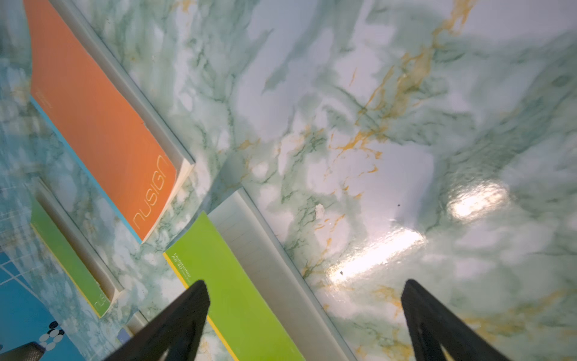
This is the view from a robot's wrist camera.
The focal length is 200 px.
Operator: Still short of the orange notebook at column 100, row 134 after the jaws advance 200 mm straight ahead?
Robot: No
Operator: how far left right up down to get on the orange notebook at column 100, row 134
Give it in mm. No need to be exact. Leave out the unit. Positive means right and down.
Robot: (-193, -35)
